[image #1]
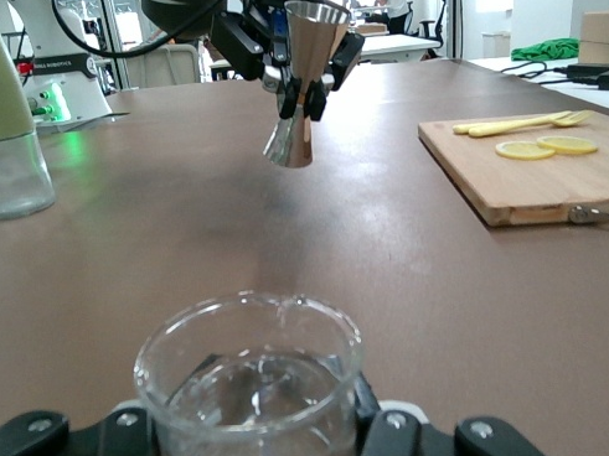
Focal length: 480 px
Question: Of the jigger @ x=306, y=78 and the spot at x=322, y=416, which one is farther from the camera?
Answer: jigger @ x=306, y=78

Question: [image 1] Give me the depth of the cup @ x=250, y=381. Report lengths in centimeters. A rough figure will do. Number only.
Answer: 14

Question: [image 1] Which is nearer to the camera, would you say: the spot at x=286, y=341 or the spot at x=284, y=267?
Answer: spot at x=286, y=341

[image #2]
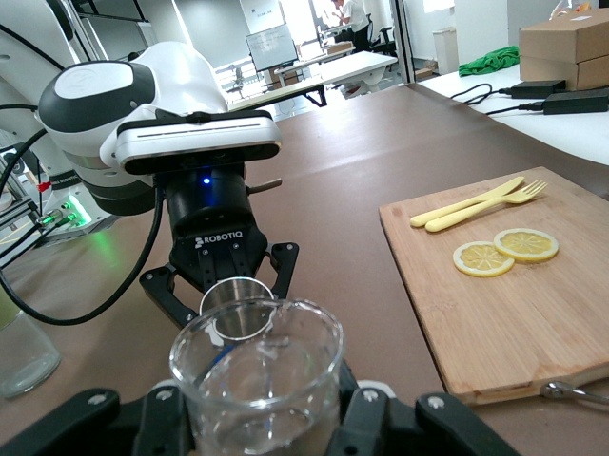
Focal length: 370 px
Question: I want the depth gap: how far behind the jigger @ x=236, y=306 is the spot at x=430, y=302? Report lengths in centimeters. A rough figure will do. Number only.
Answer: 20

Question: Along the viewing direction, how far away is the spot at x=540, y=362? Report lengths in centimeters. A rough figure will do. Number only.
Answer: 26

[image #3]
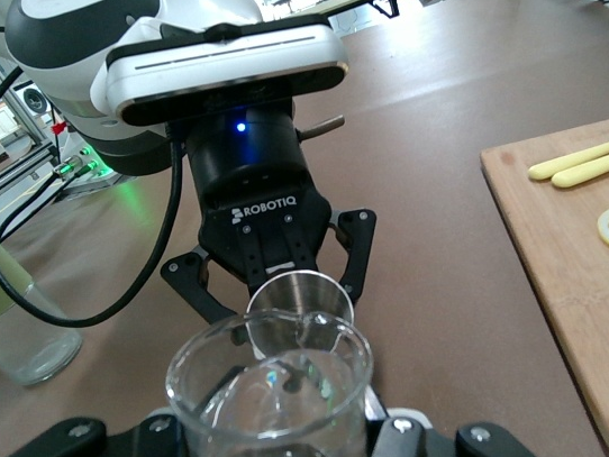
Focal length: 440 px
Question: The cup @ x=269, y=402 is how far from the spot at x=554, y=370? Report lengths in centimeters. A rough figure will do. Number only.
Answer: 21

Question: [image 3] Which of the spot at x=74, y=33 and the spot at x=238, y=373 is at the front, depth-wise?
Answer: spot at x=238, y=373

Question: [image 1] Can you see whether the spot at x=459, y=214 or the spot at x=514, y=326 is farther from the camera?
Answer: spot at x=459, y=214

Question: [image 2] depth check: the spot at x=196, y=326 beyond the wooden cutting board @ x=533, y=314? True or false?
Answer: false

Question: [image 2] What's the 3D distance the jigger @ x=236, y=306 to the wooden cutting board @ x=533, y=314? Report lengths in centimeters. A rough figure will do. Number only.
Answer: 27

